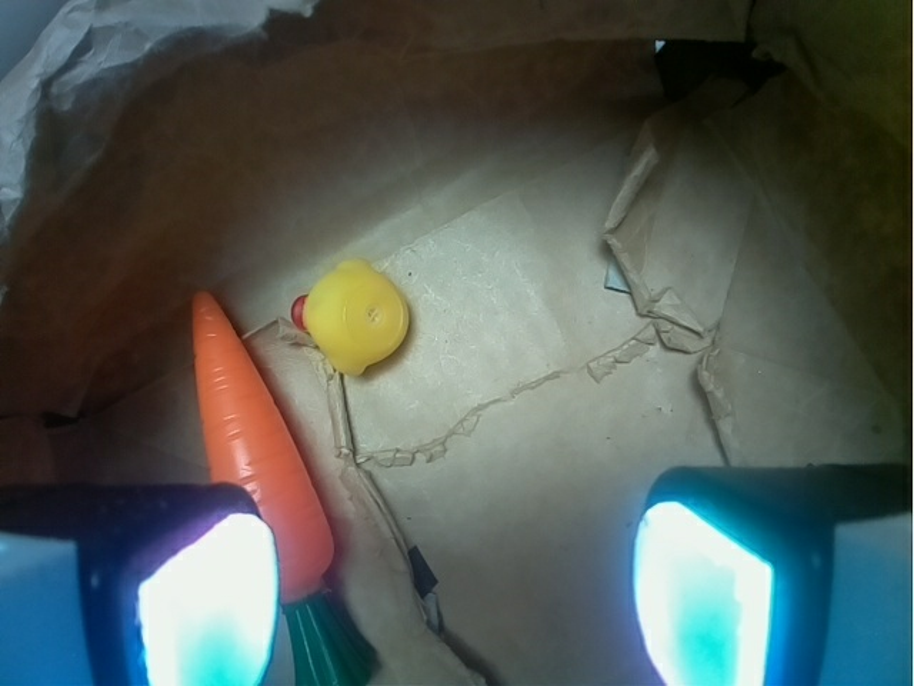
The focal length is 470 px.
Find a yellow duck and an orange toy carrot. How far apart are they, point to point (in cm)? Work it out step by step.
Yellow duck: pixel (357, 315), depth ≈ 14.1 cm
Orange toy carrot: pixel (254, 428), depth ≈ 13.8 cm
Difference in the image plane ≈ 4.5 cm
Depth difference = 14.1 − 13.8 = 0.3 cm
Total distance = √(difference in the image plane² + depth difference²) = √(4.5² + 0.3²) = 4.5 cm
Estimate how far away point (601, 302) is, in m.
0.152
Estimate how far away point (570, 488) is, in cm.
14.6
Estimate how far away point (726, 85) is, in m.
0.136
